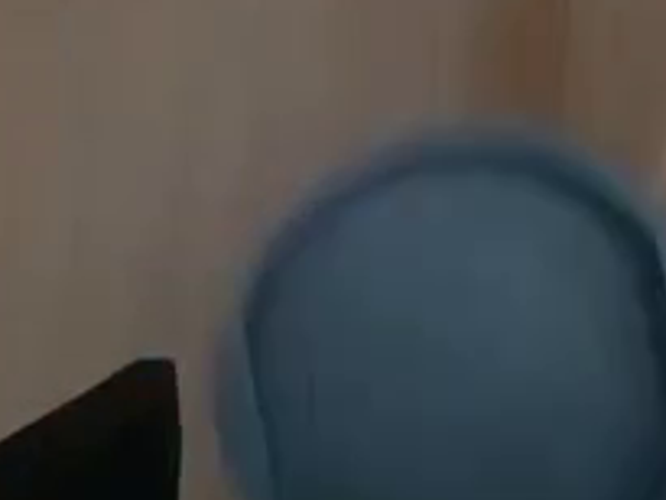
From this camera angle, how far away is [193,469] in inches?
6.25

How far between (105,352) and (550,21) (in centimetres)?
8.8

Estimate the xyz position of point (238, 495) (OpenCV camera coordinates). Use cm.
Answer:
(-1.4, 3.6, 15.7)

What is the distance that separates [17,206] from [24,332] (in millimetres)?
20

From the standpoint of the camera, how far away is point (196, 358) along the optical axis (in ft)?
0.528

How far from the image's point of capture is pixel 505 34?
0.169m

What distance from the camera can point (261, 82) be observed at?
0.167m

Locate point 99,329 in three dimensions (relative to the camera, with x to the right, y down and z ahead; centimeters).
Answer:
(-3.5, 1.2, 16.1)

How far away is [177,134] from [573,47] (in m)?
0.065

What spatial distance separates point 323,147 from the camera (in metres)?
0.166

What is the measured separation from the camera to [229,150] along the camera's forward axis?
0.543 ft

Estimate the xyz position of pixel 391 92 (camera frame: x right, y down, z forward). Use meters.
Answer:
(0.009, -0.025, 0.167)

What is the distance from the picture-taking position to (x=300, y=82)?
0.548 ft

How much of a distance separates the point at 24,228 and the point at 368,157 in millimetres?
54

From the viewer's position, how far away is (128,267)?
163mm

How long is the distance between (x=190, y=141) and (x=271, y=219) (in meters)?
0.018

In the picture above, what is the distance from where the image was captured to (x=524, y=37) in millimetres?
169
